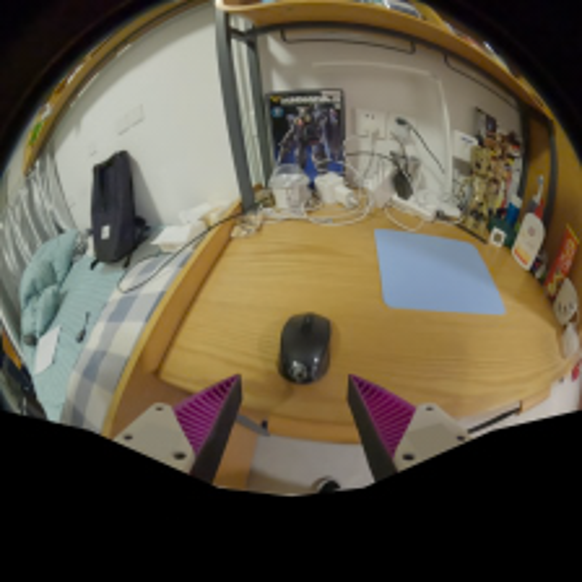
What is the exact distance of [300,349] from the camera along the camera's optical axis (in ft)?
0.83

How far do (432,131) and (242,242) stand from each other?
2.022ft

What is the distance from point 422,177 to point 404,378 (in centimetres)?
61.0

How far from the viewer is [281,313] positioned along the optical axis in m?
0.33

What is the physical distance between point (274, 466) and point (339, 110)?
4.242ft

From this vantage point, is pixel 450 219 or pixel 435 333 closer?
pixel 435 333

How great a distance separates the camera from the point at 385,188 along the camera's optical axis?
0.48 meters

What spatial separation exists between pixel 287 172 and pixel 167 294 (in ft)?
1.21

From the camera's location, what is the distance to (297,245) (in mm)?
436

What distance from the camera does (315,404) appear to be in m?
0.24

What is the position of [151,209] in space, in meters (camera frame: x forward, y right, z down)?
(0.840, -0.633, -0.368)

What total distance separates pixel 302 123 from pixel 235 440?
3.350 ft

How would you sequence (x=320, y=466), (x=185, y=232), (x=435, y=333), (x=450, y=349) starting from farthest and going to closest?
(x=320, y=466) > (x=185, y=232) > (x=435, y=333) > (x=450, y=349)

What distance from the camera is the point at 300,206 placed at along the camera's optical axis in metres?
0.51

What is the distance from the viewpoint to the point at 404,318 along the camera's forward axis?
11.83 inches

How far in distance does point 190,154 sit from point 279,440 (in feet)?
4.00

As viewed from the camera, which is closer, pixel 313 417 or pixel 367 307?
pixel 313 417

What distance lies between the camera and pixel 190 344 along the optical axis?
12.05 inches

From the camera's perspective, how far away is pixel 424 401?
21.5 centimetres

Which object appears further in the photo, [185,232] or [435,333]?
[185,232]

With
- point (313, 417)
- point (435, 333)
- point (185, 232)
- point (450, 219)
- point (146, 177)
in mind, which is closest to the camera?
point (313, 417)

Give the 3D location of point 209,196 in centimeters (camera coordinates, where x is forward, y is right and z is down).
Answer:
(75.8, -30.7, -35.1)

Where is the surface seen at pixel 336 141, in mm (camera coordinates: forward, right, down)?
(477, 113, -376)
